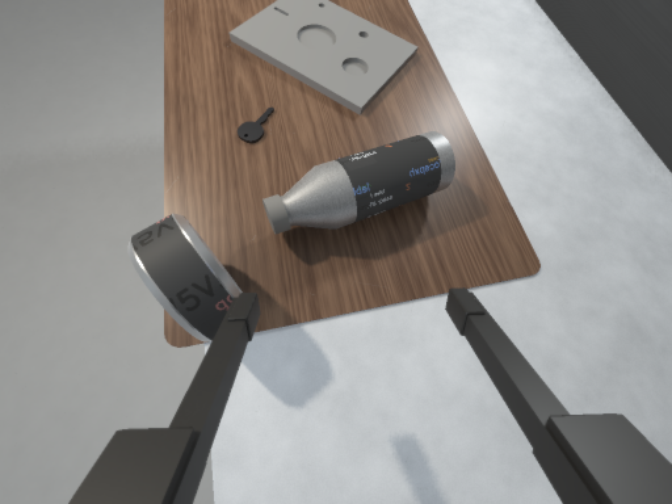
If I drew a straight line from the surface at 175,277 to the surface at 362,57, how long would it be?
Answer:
0.338 meters
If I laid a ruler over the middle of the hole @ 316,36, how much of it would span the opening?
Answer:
0.049 meters
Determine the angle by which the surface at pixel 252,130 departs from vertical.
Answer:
90°
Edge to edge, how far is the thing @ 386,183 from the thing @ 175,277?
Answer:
0.047 meters
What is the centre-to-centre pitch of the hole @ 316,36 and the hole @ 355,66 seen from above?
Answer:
0.067 meters
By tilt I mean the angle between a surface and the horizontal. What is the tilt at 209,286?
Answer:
36°
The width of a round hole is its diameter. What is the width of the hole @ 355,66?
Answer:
0.032 meters
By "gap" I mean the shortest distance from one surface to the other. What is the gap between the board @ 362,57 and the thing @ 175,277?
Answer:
0.218 meters
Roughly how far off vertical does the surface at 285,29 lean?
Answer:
90°
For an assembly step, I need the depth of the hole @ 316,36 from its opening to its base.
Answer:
0.004 meters
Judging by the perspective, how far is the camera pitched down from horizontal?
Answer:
67°
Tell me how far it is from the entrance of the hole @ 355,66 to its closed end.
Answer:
0.005 meters
